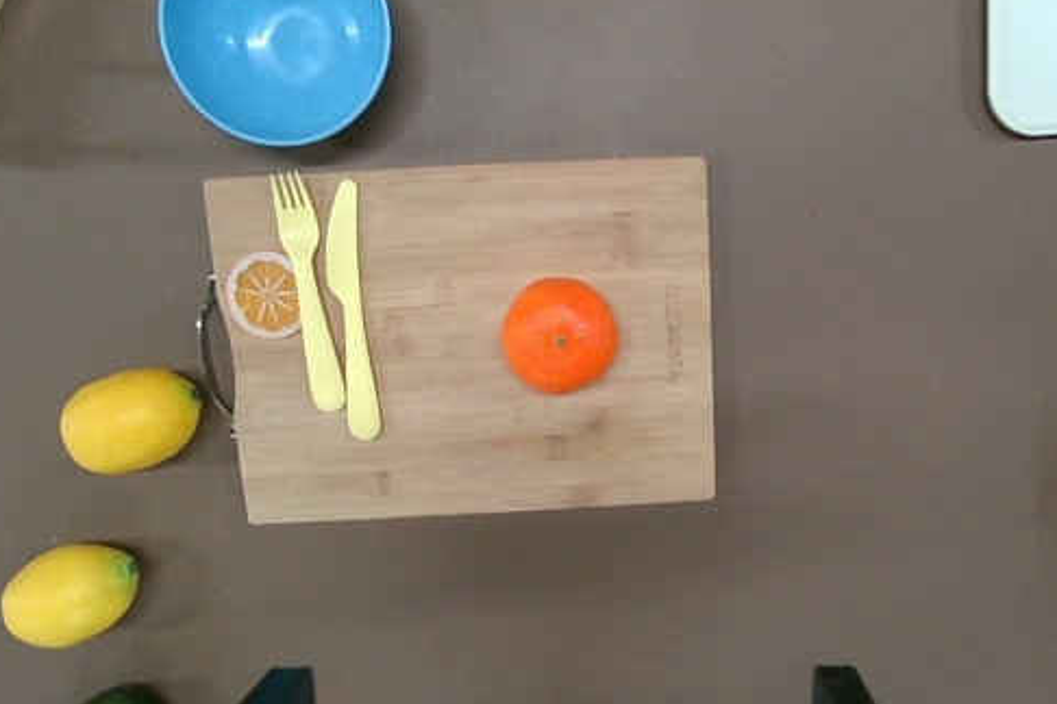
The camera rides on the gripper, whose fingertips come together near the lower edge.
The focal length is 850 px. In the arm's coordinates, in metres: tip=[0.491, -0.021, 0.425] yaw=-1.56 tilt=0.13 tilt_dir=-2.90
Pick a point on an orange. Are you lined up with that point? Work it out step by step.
Orange: pixel (560, 331)
Spot straight below the gripper: (586, 342)
Error right in the picture ≈ -0.016 m
Error up in the picture ≈ 0.007 m
Picture right, in the arm's axes = (cos(yaw), sin(yaw)) = (cos(-1.56), sin(-1.56)) = (0.011, -1.000)
Picture up, in the arm's axes = (-sin(yaw), cos(yaw)) = (1.000, 0.011)
Move = error right × picture right + error up × picture up = -0.016 × (0.011, -1.000) + 0.007 × (1.000, 0.011) = (0.007, 0.016) m
New position = tip + move = (0.491, -0.021) + (0.007, 0.016) = (0.498, -0.005) m
Distance to move = √(0.007² + 0.016²) = 0.017 m
Lined up (within 0.02 m)? 0.017 < 0.02, so yes
